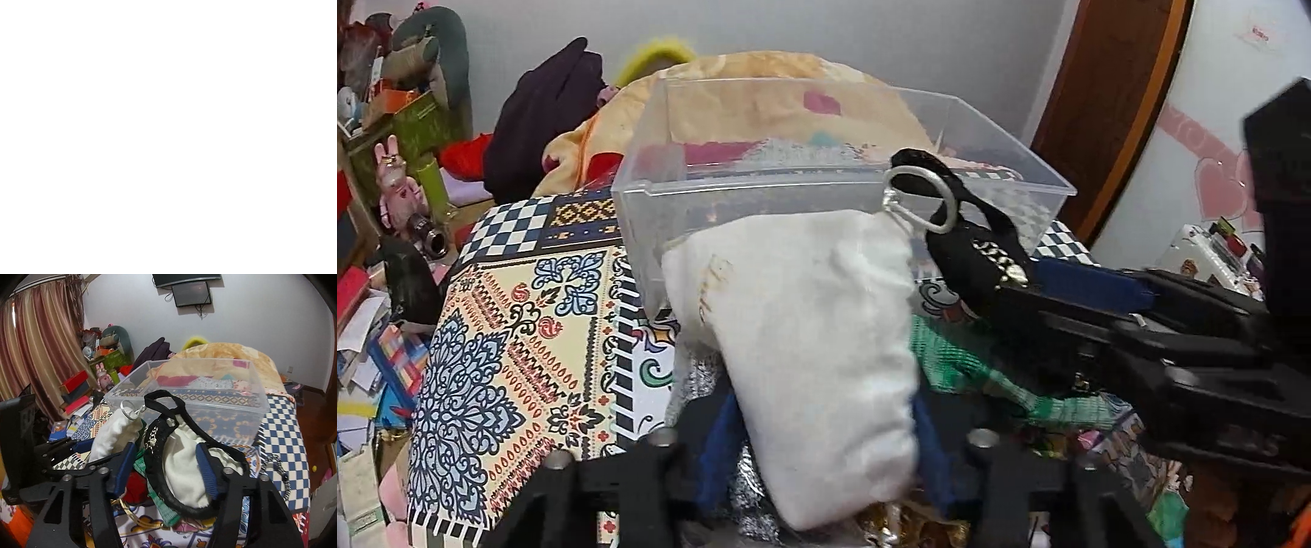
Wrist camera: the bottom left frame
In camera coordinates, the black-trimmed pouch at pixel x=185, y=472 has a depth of one hundred seven millimetres.
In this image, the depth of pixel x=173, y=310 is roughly one thousand one hundred seventy-nine millimetres.
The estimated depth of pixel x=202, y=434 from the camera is one hundred fifty millimetres.
